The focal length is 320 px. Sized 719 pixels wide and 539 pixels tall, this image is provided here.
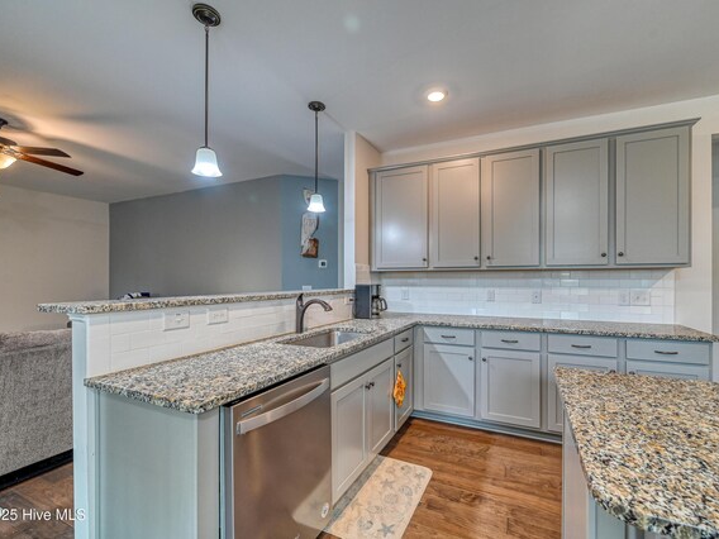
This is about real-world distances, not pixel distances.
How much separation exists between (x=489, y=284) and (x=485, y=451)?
4.78ft

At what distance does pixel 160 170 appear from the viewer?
4.40 m

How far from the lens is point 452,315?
10.3ft

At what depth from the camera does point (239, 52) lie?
2.05 metres

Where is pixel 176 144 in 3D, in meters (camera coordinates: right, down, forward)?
(-1.93, -1.33, 3.57)

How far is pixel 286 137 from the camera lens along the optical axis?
3.27m

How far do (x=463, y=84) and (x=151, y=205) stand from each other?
18.0 feet

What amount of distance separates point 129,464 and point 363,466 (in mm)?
1226

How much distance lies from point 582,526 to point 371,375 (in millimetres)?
1269

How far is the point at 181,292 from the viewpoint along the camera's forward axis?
5.31 meters

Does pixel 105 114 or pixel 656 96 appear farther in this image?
pixel 105 114

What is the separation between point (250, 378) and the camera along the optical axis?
1.25 metres

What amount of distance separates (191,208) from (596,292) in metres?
5.47

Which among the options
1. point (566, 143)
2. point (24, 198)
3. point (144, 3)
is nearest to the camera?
point (144, 3)

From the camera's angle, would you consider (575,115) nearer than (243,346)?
No

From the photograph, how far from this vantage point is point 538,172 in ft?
8.55

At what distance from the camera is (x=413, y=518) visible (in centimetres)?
168

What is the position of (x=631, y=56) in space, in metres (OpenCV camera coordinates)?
(1.71, -1.34, 1.93)

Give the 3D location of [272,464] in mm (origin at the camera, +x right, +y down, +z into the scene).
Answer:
(-322, 741, 1246)

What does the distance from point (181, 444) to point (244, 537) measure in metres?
0.40

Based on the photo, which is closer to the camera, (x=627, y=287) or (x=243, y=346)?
(x=243, y=346)

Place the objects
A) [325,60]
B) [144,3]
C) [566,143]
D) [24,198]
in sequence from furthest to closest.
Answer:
1. [24,198]
2. [566,143]
3. [325,60]
4. [144,3]

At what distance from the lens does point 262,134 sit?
3237 millimetres
